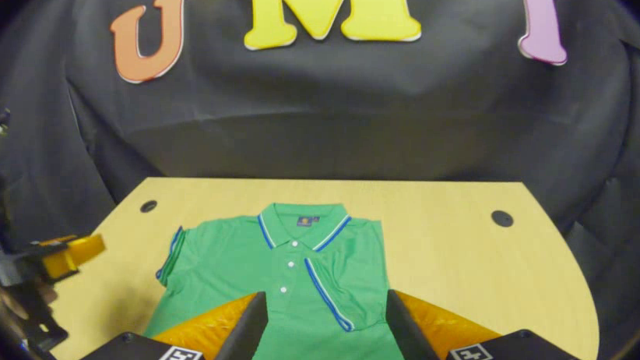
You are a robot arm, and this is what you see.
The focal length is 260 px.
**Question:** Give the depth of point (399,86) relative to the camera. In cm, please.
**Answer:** The distance from the camera to point (399,86) is 44.3 cm.

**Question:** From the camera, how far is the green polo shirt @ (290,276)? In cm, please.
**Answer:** The green polo shirt @ (290,276) lies at roughly 35.6 cm from the camera.

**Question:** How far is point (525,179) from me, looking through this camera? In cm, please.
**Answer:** The distance between the lens and point (525,179) is 51.6 cm.

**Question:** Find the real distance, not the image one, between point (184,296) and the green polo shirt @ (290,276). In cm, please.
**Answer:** Taking depth into account, point (184,296) and the green polo shirt @ (290,276) are 17.8 cm apart.

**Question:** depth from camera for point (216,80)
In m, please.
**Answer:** Looking through the camera, point (216,80) is about 0.481 m away.

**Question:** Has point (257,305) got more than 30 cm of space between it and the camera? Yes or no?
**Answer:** no

